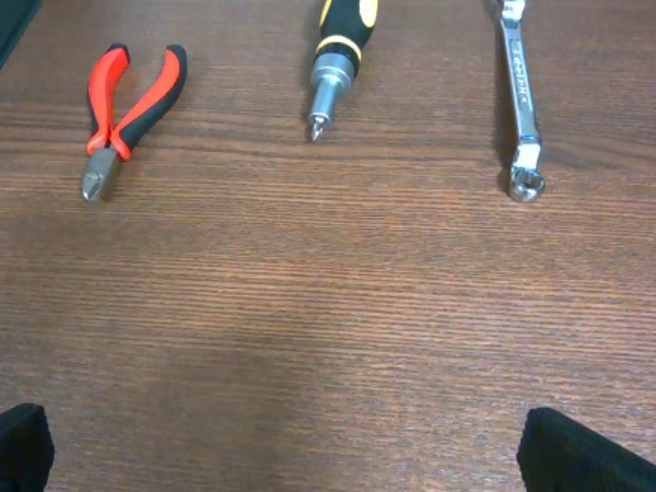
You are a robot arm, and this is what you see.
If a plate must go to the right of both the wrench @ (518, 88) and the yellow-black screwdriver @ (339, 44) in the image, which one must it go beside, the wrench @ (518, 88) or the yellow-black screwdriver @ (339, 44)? the wrench
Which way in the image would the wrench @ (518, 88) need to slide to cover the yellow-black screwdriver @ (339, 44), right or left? left
